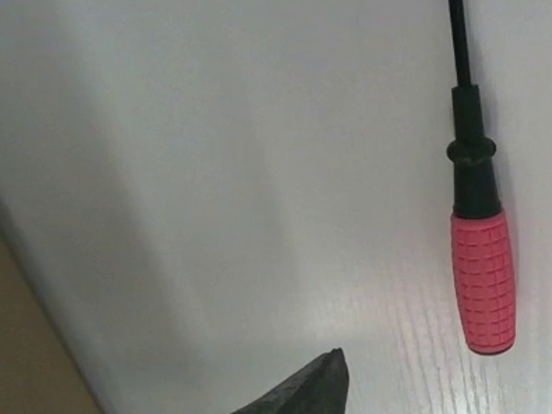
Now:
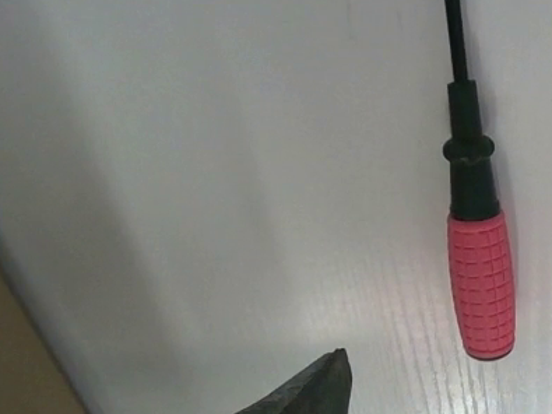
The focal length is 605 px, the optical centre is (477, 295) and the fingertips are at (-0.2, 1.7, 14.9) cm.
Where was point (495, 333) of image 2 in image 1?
[496, 328]
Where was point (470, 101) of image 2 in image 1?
[473, 104]
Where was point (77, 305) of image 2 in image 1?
[92, 305]
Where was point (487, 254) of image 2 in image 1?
[489, 251]
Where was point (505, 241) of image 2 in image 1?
[506, 238]
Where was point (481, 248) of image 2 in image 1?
[483, 245]
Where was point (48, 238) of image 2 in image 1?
[66, 240]
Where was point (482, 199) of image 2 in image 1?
[485, 198]
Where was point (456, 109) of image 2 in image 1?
[459, 112]
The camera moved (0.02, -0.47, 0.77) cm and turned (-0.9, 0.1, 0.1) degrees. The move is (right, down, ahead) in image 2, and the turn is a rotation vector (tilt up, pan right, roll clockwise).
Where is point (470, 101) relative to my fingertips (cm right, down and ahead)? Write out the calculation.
Match in image 1: (473, 104)
Lens distortion: small
Without the rotation = (473, 104) rotated by (0.9, -0.1, -0.1) degrees = (472, 94)
Parallax in y = 94 - 101 = -7 px, too small to triangulate
Estimated depth ~ 18.2 cm
Right of the camera = (x - centre x) * depth / focal length = (470 - 477) * 18.2 / 605 = -0.2 cm
Down from the camera = (y - centre y) * depth / focal length = (101 - 295) * 18.2 / 605 = -5.8 cm
Offset = (right, down, depth) - fingertips = (-0.2, -5.8, 18.2) - (-0.2, 1.7, 14.9) = (0.0, -7.5, 3.3) cm
If I closed now, would that point be between the fingertips? no
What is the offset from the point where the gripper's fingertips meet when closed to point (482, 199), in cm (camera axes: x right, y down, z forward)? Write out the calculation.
Match in image 1: (485, 198)
Lens distortion: small
Without the rotation = (485, 198) rotated by (0.9, -0.1, -0.1) degrees = (484, 188)
Parallax in y = 188 - 199 = -11 px
Pixels from centre = 188 - 295 = -107 px
Depth = (focal length * move down - pixels from centre * move ahead) / parallax = (605 * (-0.47) - (-107) * 0.77) / (-11) = (-284.35 - (-82.39)) / (-11) = -201.96 / (-11) = 18.4 cm
Right of the camera = (x - centre x) * depth / focal length = (482 - 477) * 18.4 / 605 = 0.2 cm
Down from the camera = (y - centre y) * depth / focal length = (199 - 295) * 18.4 / 605 = -2.9 cm
Offset = (right, down, depth) - fingertips = (0.2, -2.9, 18.4) - (-0.2, 1.7, 14.9) = (0.4, -4.6, 3.5) cm
If I closed now, would that point be between the fingertips? no
